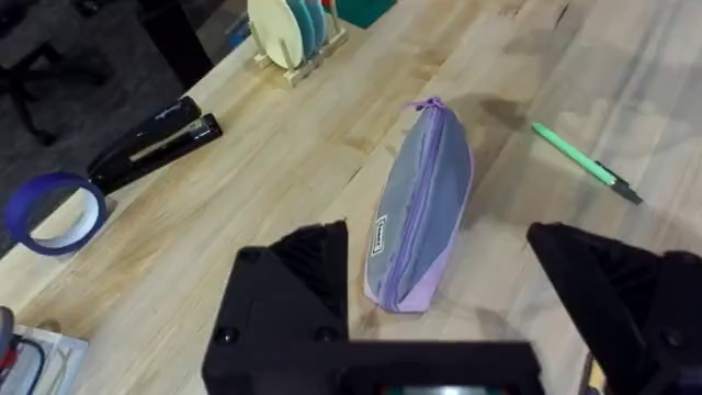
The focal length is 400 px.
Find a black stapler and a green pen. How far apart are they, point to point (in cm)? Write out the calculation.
Black stapler: at (173, 132), depth ≈ 53.0 cm
Green pen: at (590, 165), depth ≈ 45.5 cm
Difference across the image ≈ 51.0 cm
Depth difference = 53.0 − 45.5 = 7.5 cm
Straight-line distance = √(difference across the image² + depth difference²) = √(51.0² + 7.5²) = 51.5 cm
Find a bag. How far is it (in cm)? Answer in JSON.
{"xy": [428, 187], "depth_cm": 37.1}
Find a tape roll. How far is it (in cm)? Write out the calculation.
Position in the image: (61, 245)
Edge pixels: (26, 183), (86, 243)
Span in pixels = √((86 − 26)² + (243 − 183)²) = 85 px
Actual span ≈ 9.9 cm
Depth = focal length × actual span ÷ span in pixels = 400 × 9.9 ÷ 85 = 46.6 cm
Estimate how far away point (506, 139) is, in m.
0.50
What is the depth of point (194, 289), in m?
0.45
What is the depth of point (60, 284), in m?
0.48
